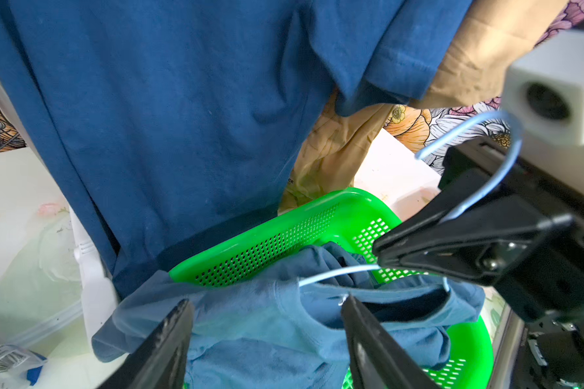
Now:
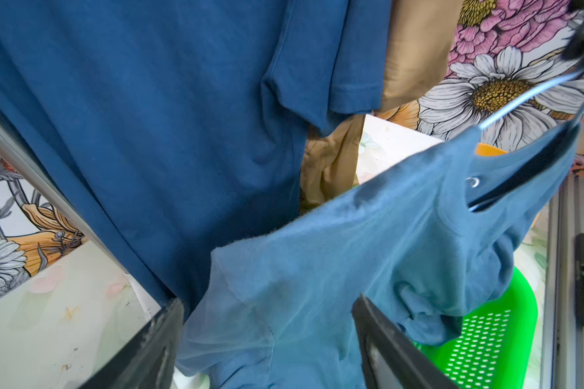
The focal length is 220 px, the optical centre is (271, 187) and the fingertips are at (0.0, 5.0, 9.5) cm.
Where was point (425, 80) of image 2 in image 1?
[481, 86]
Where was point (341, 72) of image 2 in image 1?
[399, 31]
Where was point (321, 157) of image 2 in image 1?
[328, 140]
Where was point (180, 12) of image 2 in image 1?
out of view
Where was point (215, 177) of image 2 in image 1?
[202, 117]
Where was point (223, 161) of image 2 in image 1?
[217, 101]
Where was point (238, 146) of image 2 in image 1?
[239, 88]
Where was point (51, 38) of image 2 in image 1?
out of view
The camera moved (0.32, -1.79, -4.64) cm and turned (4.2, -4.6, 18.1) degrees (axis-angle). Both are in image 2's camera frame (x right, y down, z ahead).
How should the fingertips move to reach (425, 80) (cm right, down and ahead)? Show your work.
In image 1: (481, 86)
Lens distortion: small
With the camera's turn undone = (481, 86) rotated by (-4.2, 4.6, -18.1) degrees = (465, 34)
Shift in y = 34 - 80 = -46 px
Pixels from centre = 34 - 187 = -153 px
Depth = (focal length * move down - pixels from centre * move ahead) / shift = (220 * (-1.79) - (-153) * (-4.64)) / (-46) = (-393.8 - 709.92) / (-46) = -1103.72 / (-46) = 24.0 cm
Right of the camera ~ 16.9 cm
Down from the camera ~ -10.9 cm
Offset = (right, down, depth) - fingertips = (16.9, -10.9, 24.0) - (0.0, 5.0, 9.5) = (16.9, -15.9, 14.5) cm
If I closed now, would that point be between the fingertips? no
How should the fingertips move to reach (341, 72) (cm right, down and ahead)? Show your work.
In image 1: (399, 31)
Lens distortion: small
With the camera's turn undone = (399, 31) rotated by (-4.2, 4.6, -18.1) degrees = (363, 15)
Shift in y = 15 - 72 = -57 px
Pixels from centre = 15 - 187 = -172 px
Depth = (focal length * move down - pixels from centre * move ahead) / shift = (220 * (-1.79) - (-172) * (-4.64)) / (-57) = (-393.8 - 798.08) / (-57) = -1191.88 / (-57) = 20.9 cm
Right of the camera ~ 6.7 cm
Down from the camera ~ -10.3 cm
Offset = (right, down, depth) - fingertips = (6.7, -10.3, 20.9) - (0.0, 5.0, 9.5) = (6.7, -15.3, 11.4) cm
If I closed now, would that point be between the fingertips? no
